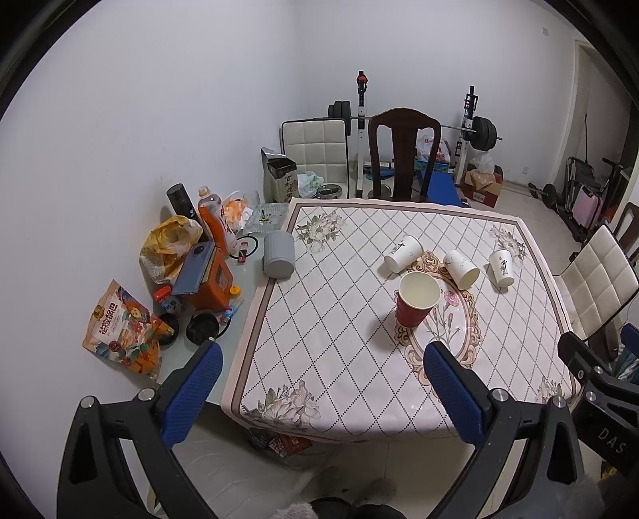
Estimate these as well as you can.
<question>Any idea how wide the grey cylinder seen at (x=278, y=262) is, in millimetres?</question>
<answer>79 mm</answer>
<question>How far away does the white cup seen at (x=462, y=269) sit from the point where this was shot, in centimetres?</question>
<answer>53.2 cm</answer>
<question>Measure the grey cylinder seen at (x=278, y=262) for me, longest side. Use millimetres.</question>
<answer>127 mm</answer>
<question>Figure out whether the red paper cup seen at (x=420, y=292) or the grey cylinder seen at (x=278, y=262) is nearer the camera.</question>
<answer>the red paper cup</answer>
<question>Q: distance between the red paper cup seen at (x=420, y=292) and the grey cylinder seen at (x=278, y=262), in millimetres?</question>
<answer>334 mm</answer>
